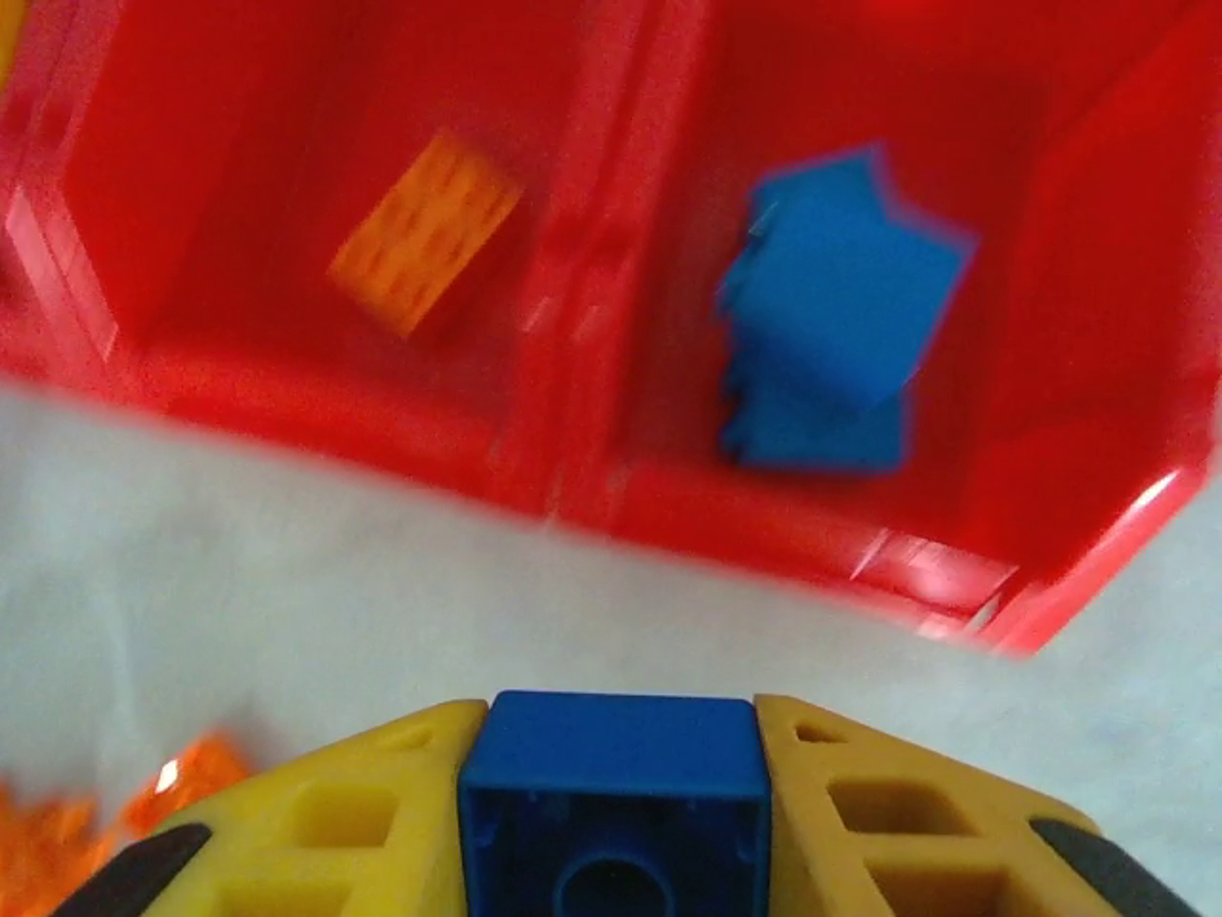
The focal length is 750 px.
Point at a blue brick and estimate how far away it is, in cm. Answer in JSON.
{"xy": [615, 788], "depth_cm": 7.0}
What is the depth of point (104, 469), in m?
0.229
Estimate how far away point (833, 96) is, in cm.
22.4
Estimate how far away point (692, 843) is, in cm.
7.1
